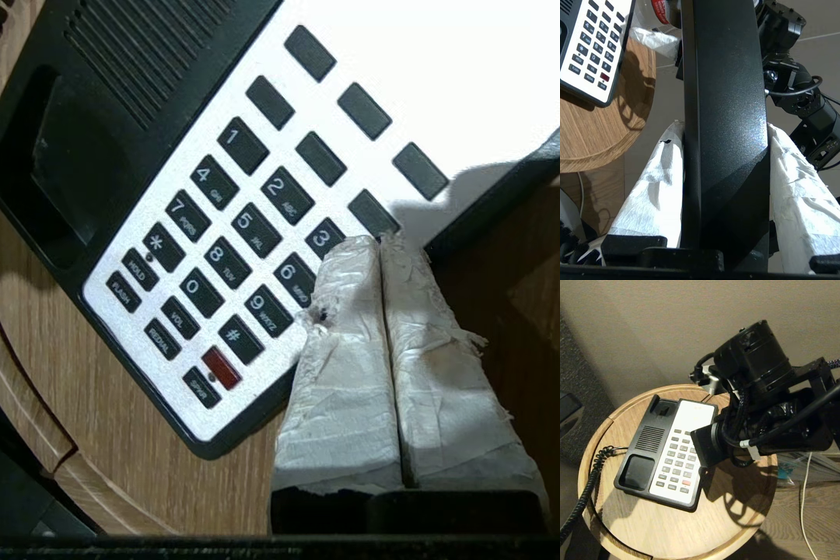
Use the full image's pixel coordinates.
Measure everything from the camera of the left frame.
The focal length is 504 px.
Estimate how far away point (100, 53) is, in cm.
15.5
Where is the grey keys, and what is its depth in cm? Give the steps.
Position in the image: (238, 226)
Edge pixels: (240, 212), (273, 248)
Apparent size = sqrt((273 - 240)^2 + (248 - 212)^2) = 49 px
True size: about 1.5 cm
Distance = focal length * true size / apparent size = 504 * 1.5 / 49 = 15.4 cm
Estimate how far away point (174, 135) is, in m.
0.151
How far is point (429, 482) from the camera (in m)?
0.065
